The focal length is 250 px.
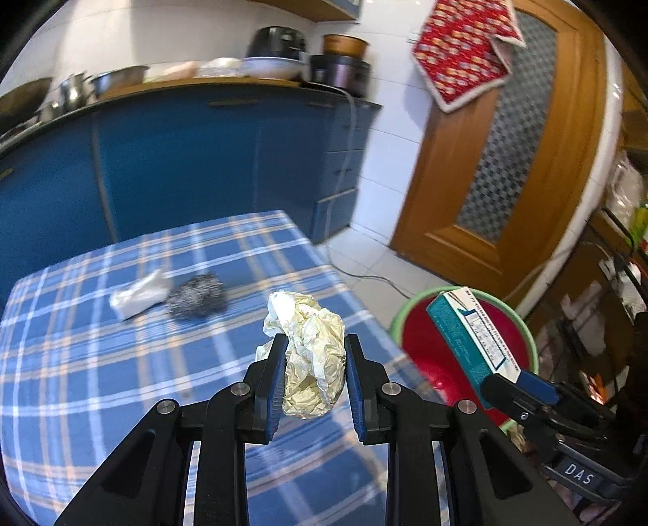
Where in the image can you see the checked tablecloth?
[101, 384]

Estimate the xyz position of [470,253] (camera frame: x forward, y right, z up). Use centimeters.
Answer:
(112.5, 79.2, 12.1)

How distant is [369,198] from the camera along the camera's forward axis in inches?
54.76

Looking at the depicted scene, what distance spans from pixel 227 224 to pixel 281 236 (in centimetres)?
9.6

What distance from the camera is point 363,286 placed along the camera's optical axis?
46.25 inches

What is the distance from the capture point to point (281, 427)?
172 mm

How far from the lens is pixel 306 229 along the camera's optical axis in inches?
46.85

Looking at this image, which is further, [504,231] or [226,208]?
[504,231]

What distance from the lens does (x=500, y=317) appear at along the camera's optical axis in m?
0.333

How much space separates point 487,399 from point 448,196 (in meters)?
1.175

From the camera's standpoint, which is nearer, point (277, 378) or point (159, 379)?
point (277, 378)

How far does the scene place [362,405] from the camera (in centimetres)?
7.1

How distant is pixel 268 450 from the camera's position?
155mm

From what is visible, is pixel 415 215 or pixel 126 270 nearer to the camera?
pixel 126 270

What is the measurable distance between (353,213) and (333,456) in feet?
4.798

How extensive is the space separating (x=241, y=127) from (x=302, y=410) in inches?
28.43

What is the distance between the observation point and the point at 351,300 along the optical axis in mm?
292

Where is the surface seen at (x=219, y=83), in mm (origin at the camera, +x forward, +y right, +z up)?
(443, -245, 477)
